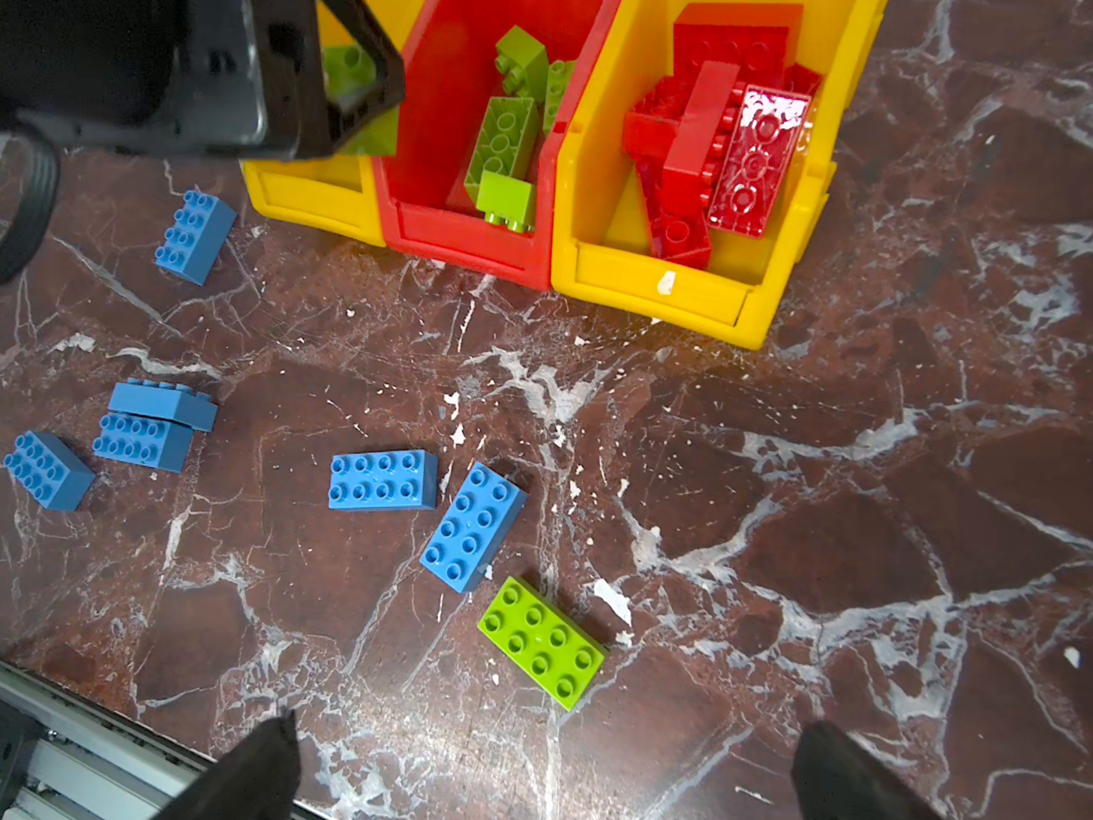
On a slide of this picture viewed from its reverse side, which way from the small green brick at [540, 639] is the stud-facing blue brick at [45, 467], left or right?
Right
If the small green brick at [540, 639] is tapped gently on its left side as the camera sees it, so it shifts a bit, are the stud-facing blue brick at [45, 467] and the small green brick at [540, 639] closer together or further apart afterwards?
Further apart
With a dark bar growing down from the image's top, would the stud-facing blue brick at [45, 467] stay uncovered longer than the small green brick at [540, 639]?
No
